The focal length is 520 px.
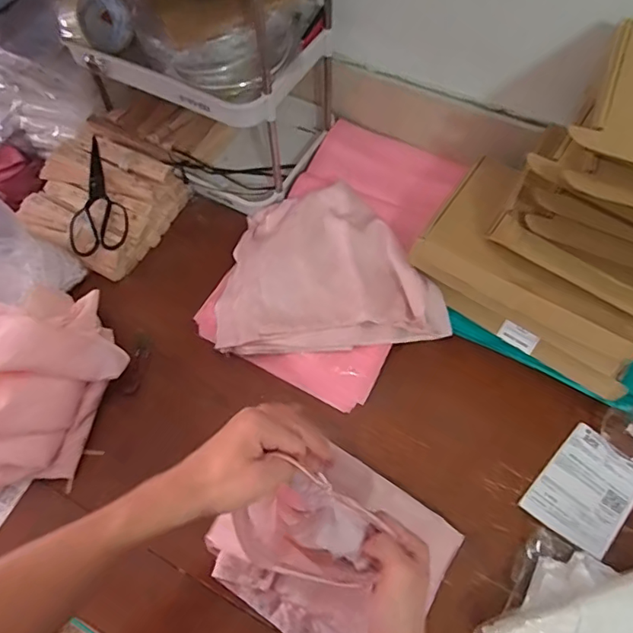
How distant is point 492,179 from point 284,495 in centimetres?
53.5

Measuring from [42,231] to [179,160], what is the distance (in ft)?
0.843

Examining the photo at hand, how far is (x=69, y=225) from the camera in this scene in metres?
0.838

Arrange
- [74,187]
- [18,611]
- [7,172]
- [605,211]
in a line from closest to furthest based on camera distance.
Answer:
1. [18,611]
2. [605,211]
3. [74,187]
4. [7,172]

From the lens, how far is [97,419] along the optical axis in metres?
0.718

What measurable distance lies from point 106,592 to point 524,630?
47.4 cm

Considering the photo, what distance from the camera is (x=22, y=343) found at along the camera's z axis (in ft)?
2.101

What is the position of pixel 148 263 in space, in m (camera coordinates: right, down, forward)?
(-0.273, -0.086, 0.853)

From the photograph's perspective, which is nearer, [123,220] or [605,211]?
[605,211]

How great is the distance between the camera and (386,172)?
903 mm

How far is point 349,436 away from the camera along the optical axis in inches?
28.03

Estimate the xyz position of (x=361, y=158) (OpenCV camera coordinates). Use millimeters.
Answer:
(78, -276, 914)

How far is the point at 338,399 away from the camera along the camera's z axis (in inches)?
28.57

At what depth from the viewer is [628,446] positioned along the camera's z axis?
2.232 feet

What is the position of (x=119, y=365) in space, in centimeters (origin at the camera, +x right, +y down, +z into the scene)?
(-27.2, 6.8, 72.2)

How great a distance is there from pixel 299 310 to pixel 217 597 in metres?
0.374

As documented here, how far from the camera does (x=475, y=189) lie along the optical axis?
0.758 m

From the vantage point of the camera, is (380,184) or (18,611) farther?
(380,184)

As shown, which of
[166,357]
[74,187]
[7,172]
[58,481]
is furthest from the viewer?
[7,172]

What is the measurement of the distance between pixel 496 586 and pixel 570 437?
22.2 centimetres

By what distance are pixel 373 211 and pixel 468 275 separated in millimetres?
200

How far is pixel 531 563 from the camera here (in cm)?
61.3
